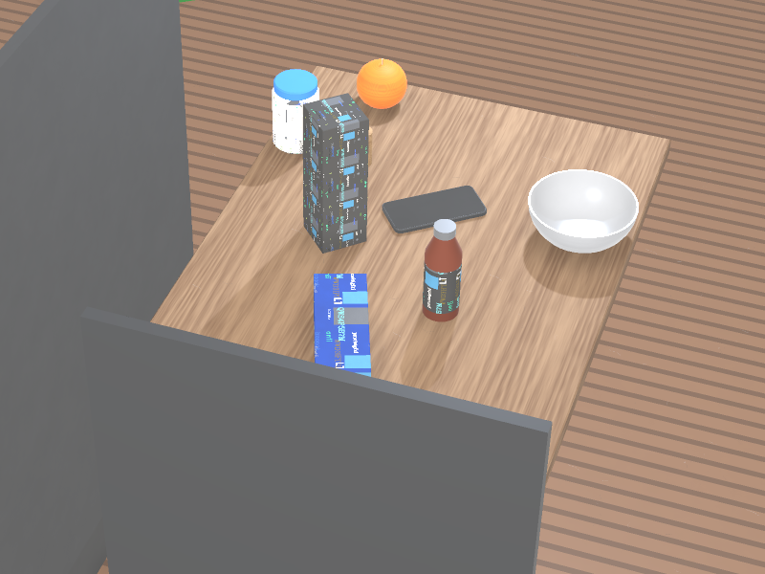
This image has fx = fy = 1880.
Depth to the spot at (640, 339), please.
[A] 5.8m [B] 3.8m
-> [B]
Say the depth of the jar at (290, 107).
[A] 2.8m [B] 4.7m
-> [A]
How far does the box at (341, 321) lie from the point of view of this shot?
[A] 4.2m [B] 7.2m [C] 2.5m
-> [C]
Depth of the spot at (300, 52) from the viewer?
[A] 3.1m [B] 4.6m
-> [B]
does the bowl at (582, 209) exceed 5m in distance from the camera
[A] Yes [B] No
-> [B]
